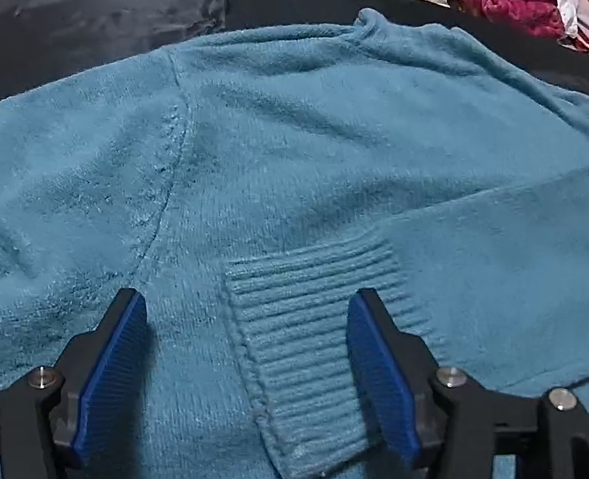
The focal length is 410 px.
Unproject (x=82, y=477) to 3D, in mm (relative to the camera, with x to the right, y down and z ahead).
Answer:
(-57, 71, 91)

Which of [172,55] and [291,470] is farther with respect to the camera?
[172,55]

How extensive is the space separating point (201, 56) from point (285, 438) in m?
0.180

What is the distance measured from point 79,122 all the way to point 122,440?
0.128 meters

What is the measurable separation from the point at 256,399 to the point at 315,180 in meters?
0.089

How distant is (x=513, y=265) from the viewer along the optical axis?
164 mm

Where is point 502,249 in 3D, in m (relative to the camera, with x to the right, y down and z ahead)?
(0.093, 0.007, 0.167)

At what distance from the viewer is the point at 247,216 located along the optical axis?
0.151 meters

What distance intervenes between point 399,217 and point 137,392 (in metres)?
0.118

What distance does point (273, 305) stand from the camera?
13.3 centimetres

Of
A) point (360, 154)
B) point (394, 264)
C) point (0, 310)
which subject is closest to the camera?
point (0, 310)

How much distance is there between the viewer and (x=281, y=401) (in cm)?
11.6

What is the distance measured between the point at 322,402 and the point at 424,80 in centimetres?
19.9

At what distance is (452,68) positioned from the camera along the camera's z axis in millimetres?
243

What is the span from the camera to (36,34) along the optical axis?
0.659ft

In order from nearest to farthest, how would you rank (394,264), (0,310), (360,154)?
(0,310) → (394,264) → (360,154)

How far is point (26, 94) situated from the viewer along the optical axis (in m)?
0.156

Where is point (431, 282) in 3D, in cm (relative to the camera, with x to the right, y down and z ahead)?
(5.3, 1.7, 15.2)

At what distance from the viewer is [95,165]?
14.4 centimetres

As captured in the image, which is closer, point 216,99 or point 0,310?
point 0,310

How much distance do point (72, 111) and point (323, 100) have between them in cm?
12.3

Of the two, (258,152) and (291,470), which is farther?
(258,152)

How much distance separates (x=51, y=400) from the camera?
0.067 metres
